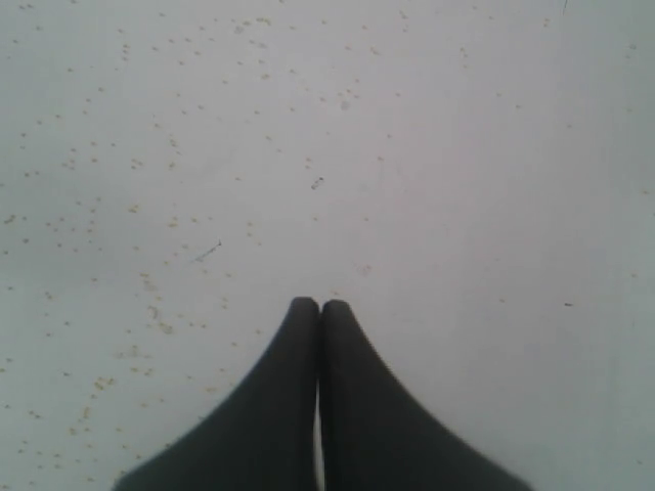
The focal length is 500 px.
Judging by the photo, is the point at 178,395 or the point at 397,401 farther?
the point at 178,395

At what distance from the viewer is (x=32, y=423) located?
24.2 centimetres

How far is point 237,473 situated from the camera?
59 millimetres

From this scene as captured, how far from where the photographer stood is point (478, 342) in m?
0.258

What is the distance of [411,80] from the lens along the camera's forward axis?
0.266m

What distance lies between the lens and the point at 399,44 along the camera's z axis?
0.268 metres

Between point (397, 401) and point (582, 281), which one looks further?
point (582, 281)

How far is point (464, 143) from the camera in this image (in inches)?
10.45

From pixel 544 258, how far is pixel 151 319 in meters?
0.201

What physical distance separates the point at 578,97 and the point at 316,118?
140mm

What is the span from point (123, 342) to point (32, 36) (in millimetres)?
160

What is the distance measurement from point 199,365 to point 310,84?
0.153 meters

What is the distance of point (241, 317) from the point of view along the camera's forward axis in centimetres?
25.2

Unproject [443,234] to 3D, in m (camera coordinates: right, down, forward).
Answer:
(0.061, 0.006, 0.261)

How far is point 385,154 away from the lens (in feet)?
0.862

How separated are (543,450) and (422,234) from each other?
12.3 centimetres

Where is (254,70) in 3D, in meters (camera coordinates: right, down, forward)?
(-0.037, -0.080, 0.262)

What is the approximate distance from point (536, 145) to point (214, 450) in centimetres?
25.0

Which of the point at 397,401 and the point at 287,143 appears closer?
the point at 397,401

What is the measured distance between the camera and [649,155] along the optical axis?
0.270 metres

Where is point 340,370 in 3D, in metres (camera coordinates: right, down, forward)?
(0.002, 0.024, 0.083)
